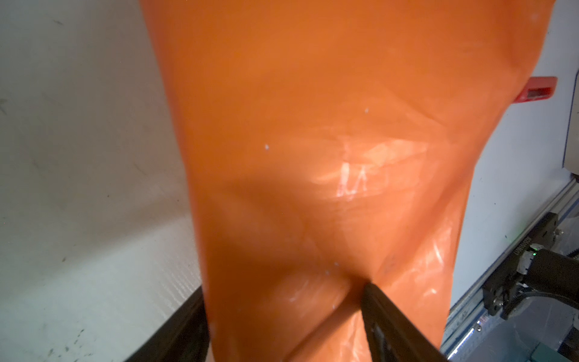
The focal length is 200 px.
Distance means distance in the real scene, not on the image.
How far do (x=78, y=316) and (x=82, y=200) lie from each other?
6.5 centimetres

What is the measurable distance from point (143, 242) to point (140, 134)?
0.059 m

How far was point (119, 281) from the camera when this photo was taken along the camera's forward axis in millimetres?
120

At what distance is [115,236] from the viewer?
0.115 meters

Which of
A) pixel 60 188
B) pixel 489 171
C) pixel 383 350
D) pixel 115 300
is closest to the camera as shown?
pixel 383 350

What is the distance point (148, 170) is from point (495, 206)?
15.77 inches

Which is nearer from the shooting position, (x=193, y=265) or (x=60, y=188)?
(x=60, y=188)

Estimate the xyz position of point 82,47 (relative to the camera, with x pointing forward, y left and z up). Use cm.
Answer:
(9.4, 9.6, 5.8)

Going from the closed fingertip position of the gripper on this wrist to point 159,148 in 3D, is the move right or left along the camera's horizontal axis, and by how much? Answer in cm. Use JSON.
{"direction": "left", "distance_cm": 7.2}

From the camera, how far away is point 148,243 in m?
0.122

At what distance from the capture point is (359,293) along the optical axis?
10.5 cm

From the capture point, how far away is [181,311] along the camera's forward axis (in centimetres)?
7.4

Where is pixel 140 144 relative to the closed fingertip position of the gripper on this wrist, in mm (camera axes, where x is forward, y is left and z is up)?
(16, 80, 69)

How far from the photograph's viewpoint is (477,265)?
29.4cm

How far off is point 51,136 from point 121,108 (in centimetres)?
3.2

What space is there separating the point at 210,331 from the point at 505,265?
1.475 feet

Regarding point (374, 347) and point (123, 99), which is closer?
point (374, 347)

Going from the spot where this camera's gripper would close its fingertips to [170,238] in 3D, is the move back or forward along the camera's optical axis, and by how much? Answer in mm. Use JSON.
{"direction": "forward", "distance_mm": 32}

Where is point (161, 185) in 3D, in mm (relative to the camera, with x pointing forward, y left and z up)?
(118, 75, -3)

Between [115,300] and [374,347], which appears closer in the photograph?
[374,347]

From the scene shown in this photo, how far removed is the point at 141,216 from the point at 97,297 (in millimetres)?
51

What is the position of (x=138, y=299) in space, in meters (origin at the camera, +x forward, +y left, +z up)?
(0.127, 0.094, -0.070)

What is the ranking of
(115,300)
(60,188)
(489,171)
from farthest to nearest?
(489,171) > (115,300) > (60,188)

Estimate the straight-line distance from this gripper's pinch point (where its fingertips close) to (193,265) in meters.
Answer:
0.076

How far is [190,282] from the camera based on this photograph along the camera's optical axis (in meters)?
0.137

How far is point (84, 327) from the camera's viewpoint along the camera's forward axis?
0.388ft

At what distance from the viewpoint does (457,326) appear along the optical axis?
30.7 centimetres
